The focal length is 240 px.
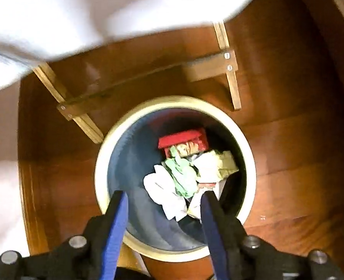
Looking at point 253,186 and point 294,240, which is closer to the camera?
point 253,186

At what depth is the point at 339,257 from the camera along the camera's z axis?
409 millimetres

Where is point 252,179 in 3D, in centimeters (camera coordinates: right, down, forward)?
(10.4, 5.1, 28.7)

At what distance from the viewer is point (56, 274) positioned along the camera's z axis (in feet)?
0.198

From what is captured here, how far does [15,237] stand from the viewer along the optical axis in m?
0.549

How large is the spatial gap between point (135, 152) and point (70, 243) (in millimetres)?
348

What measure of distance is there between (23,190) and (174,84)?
565mm

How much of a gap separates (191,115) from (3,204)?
0.592 m

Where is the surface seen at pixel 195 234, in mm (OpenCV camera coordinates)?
(45, 181, 423)

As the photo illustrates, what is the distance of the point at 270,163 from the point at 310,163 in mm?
97

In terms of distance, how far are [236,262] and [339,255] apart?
1.856 ft

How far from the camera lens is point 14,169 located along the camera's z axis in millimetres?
600

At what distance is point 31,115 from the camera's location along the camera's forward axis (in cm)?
68.5

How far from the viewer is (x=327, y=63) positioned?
463 millimetres

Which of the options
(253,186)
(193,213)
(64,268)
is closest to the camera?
(64,268)

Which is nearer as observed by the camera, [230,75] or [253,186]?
[253,186]

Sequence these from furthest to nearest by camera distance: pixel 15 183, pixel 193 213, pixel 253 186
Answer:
pixel 15 183 → pixel 193 213 → pixel 253 186

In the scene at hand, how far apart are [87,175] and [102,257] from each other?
0.595 m

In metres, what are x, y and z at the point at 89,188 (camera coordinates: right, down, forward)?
(-0.231, 0.137, 0.624)

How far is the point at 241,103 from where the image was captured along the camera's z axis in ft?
1.720

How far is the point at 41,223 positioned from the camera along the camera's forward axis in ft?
2.149

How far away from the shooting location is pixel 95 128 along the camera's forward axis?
591 millimetres

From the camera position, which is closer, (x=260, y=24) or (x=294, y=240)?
(x=294, y=240)
